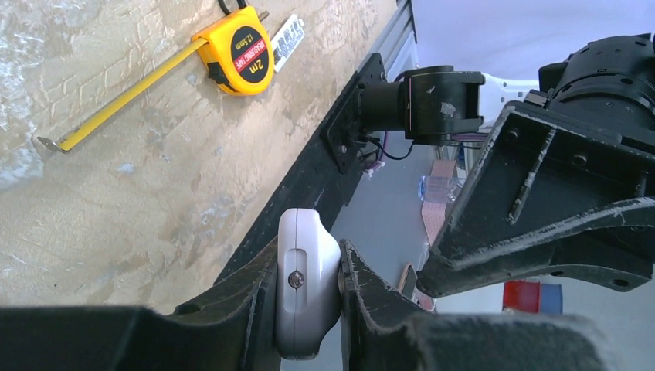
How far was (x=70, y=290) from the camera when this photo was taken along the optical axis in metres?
0.171

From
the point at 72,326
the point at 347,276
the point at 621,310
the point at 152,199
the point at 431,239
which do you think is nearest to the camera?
the point at 72,326

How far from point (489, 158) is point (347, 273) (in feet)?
0.317

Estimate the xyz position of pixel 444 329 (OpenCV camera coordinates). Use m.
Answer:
(0.011, 0.014, 0.032)

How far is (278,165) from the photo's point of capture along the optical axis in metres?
0.314

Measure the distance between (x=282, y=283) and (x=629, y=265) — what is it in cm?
18.7

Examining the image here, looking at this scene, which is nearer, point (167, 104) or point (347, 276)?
point (347, 276)

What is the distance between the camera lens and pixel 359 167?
1.531 ft

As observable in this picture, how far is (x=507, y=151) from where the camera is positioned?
0.158m

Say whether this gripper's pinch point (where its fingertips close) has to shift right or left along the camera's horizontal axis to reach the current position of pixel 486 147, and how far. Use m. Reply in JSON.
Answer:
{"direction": "right", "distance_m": 0.080}

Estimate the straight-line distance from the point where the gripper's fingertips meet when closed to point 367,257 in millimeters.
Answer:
379

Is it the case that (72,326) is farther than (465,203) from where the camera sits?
No

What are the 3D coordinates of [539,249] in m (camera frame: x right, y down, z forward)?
(0.108, 0.032, 0.172)

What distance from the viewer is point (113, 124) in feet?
0.606

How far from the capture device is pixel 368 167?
0.494 metres

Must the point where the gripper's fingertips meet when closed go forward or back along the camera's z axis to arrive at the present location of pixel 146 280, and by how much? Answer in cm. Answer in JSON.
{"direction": "forward", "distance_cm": 5.9}

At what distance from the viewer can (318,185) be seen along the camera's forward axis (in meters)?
0.378

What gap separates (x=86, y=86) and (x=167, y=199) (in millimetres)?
78

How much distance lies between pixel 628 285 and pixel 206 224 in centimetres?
26.3

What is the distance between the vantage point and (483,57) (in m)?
0.628

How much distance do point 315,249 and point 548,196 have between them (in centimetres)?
11.0

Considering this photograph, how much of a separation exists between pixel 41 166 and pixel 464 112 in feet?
1.208

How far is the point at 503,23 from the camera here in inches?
22.59

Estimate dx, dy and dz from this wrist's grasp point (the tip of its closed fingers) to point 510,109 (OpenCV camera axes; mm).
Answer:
(93, -62, 10)

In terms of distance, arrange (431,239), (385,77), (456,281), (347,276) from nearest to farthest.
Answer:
(347,276) → (456,281) → (385,77) → (431,239)

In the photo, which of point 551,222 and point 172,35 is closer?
point 551,222

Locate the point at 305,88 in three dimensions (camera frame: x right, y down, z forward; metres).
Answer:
(-0.028, -0.104, 0.345)
